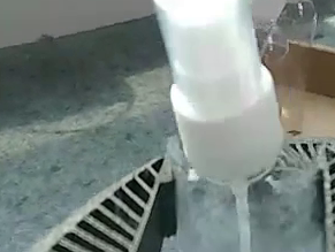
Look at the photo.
Given the bottle at pixel <241, 251> and the spot at <16, 102>, the farther one from the lens is the spot at <16, 102>.
Between the spot at <74, 130> and the spot at <310, 184>, the greater distance from the camera belongs to the spot at <74, 130>.
In this image, the depth of the spot at <203, 199> is roughly 0.125 m.
The z-distance from the camera to the spot at <262, 238> is 0.124 m.
